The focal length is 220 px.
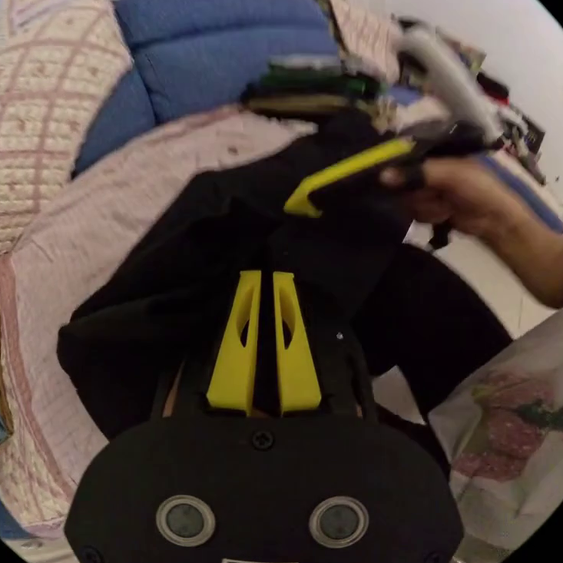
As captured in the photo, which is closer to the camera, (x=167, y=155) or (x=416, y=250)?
(x=416, y=250)

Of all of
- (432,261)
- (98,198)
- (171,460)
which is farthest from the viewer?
(98,198)

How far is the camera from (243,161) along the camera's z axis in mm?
561

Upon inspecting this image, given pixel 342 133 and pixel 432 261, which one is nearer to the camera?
pixel 432 261

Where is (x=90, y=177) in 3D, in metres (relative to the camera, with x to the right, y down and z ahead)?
(-0.638, -0.349, 0.496)

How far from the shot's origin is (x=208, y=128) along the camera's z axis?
0.67m

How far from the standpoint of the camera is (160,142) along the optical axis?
61.6 centimetres

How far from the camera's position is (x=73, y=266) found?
1.232 ft

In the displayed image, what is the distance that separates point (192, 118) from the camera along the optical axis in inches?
26.46

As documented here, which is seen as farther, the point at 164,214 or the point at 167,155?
the point at 167,155

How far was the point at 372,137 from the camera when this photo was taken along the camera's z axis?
0.49 metres

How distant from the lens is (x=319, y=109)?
60.8cm

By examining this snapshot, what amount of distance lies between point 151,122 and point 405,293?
3.334 ft

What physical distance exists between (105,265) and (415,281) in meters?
0.63

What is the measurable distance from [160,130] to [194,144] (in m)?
0.20

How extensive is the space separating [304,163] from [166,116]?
663mm

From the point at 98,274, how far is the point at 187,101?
752 mm

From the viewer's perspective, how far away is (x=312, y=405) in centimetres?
6.3

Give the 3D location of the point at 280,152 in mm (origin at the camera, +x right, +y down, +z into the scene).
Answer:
(2, -331, 500)

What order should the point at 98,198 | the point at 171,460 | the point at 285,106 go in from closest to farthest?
the point at 171,460 < the point at 98,198 < the point at 285,106

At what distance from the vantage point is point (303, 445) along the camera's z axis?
0.05 m

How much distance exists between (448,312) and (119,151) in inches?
40.74

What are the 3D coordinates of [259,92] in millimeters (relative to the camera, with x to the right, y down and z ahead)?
(-74, -756, 668)
